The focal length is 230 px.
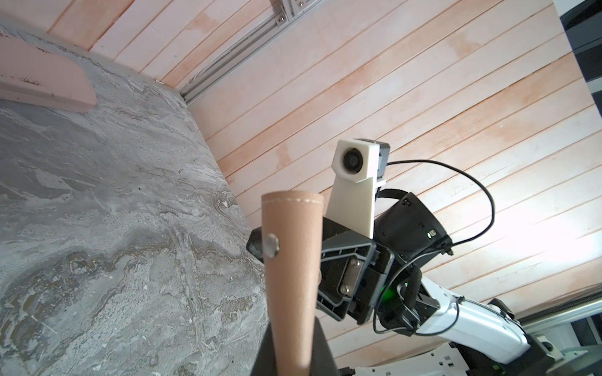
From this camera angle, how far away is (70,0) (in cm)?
35.2

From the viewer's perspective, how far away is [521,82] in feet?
2.055

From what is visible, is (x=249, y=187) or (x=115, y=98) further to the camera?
(x=249, y=187)

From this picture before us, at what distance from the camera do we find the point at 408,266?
241mm

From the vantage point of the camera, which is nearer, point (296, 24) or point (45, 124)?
point (45, 124)

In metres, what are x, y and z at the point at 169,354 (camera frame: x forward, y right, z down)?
(0.289, -0.172, 0.203)

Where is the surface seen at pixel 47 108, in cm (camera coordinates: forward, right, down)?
(29.3, -32.9, -9.6)

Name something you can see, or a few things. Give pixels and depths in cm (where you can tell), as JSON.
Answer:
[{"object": "card holder", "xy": [291, 271]}, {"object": "metal snap stud", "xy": [272, 245], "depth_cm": 6.3}]

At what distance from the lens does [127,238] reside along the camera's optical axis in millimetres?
311

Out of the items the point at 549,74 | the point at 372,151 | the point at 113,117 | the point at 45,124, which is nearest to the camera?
the point at 372,151

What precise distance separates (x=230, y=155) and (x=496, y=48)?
765mm

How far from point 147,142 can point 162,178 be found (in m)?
0.074

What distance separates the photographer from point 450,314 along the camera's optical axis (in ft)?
0.995

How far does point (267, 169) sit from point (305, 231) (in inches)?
26.33

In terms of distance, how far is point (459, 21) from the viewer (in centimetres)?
62.3

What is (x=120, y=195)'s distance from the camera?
331 millimetres

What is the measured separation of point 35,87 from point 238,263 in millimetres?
414

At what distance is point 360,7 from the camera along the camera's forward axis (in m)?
0.639
